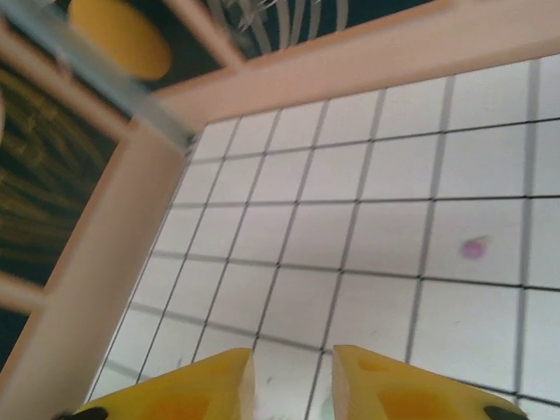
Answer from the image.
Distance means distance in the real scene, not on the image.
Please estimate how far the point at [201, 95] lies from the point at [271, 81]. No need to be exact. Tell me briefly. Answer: Around 6 inches.
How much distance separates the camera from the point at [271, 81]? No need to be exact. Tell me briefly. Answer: 27 inches from the camera.
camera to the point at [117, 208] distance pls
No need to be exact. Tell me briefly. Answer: Depth: 31 inches.
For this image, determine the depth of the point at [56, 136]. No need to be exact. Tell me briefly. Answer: It's 28 inches away.
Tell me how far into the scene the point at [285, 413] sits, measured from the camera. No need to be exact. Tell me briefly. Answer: Roughly 18 inches from the viewpoint.
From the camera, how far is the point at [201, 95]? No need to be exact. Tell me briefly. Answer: It's 30 inches away.
